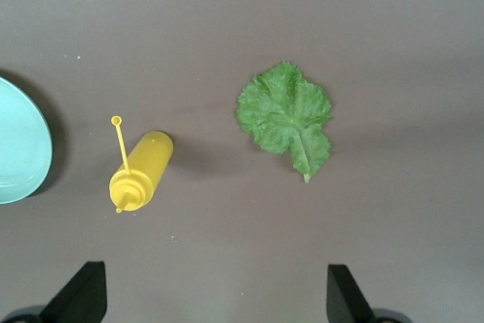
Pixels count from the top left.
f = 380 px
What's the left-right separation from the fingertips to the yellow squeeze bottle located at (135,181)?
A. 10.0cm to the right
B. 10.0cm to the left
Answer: B
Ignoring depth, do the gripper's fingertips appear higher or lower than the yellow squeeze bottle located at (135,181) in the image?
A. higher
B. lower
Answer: B
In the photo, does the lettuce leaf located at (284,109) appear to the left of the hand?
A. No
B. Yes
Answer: A
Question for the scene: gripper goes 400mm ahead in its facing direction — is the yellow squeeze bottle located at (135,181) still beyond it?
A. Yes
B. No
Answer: B
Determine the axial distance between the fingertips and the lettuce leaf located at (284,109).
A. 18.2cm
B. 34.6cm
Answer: B
